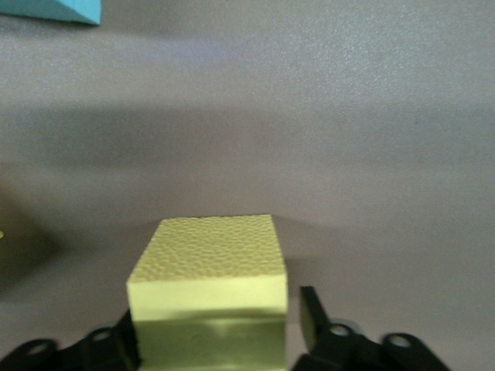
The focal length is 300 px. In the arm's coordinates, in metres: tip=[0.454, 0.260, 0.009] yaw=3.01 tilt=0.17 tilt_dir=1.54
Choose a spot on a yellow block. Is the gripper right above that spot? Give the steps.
Yellow block: at (206, 308)
Where the gripper would land: (229, 295)
Error right in the picture ≈ -0.006 m
Error up in the picture ≈ 0.028 m, ignoring height (the point only appears below the landing spot because of the viewpoint)
Picture right, in the arm's axes = (cos(yaw), sin(yaw)) = (cos(3.01), sin(3.01)) = (-0.991, 0.131)
Picture up, in the arm's axes = (-sin(yaw), cos(yaw)) = (-0.131, -0.991)
Move = error right × picture right + error up × picture up = -0.006 × (-0.991, 0.131) + 0.028 × (-0.131, -0.991) = (0.002, -0.029) m
Goal = tip + move = (0.454, 0.260) + (0.002, -0.029) = (0.456, 0.231) m
Distance to move = √(0.002² + (-0.029)²) = 0.029 m
Lined up (within 0.02 m)? 0.029 ≥ 0.02, so no
